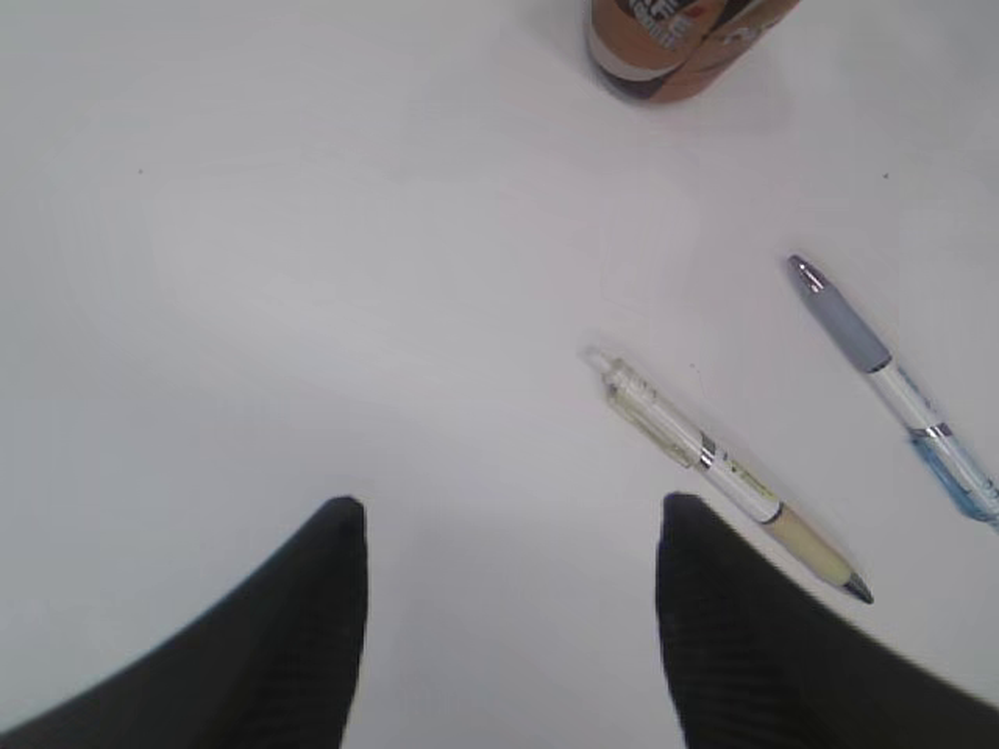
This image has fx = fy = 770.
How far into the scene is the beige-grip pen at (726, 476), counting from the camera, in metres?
0.290 metres
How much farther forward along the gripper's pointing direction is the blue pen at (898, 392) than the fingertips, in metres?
0.181 metres
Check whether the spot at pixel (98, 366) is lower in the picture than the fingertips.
no
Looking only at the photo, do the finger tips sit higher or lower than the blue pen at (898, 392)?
lower
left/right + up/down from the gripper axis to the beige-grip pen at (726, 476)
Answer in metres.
0.082 metres to the right / 0.076 metres down
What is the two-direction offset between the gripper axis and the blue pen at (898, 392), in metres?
0.155 metres to the right / 0.054 metres down
